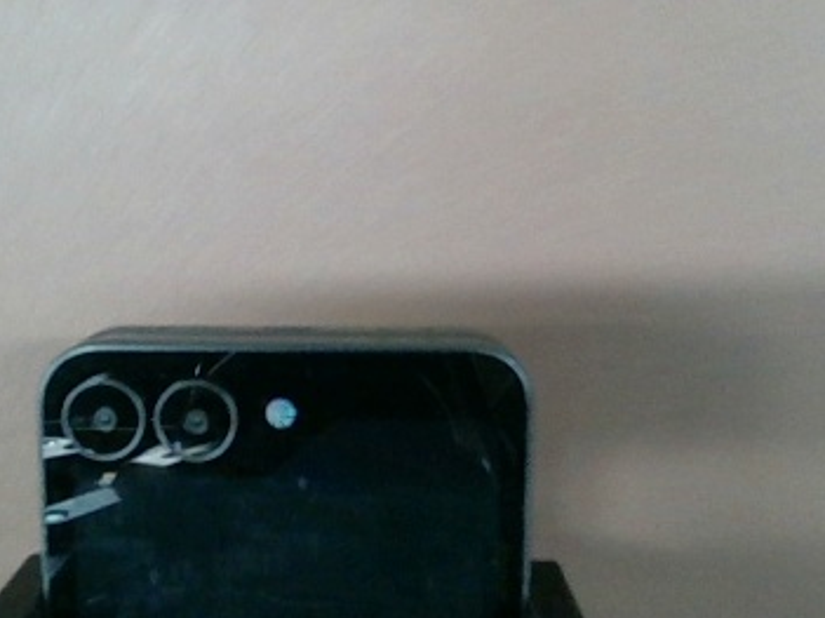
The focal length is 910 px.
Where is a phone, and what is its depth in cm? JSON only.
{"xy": [285, 513], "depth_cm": 14.0}
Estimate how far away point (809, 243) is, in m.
0.168
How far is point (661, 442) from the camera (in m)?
0.172
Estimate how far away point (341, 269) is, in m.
0.171
